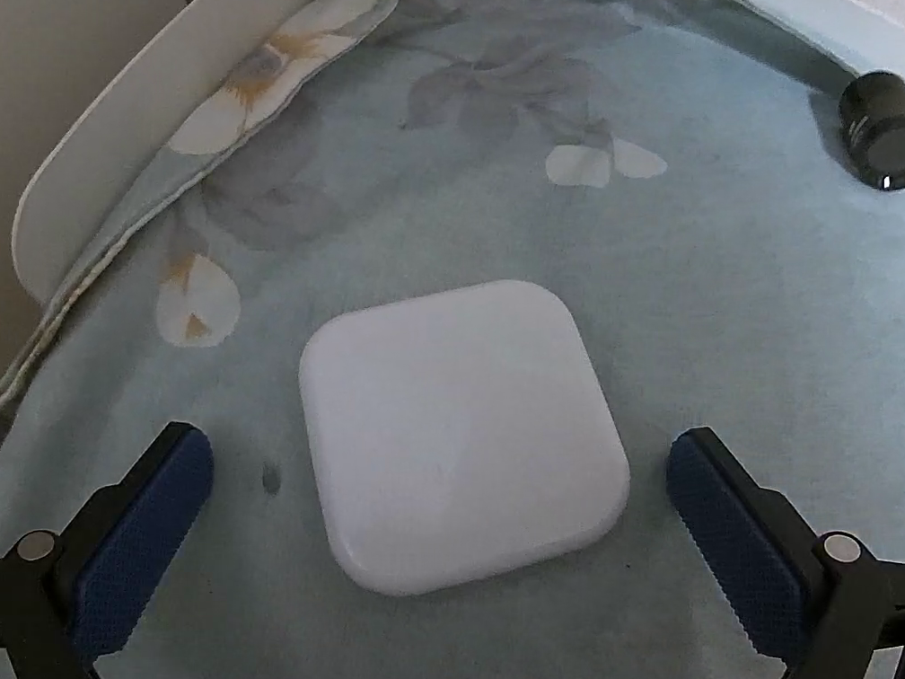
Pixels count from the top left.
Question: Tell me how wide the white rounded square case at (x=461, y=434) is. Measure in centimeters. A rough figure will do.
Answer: Approximately 6 cm

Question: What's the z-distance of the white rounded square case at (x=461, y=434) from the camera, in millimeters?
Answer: Approximately 111 mm

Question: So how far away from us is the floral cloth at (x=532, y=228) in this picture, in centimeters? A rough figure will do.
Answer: Approximately 15 cm

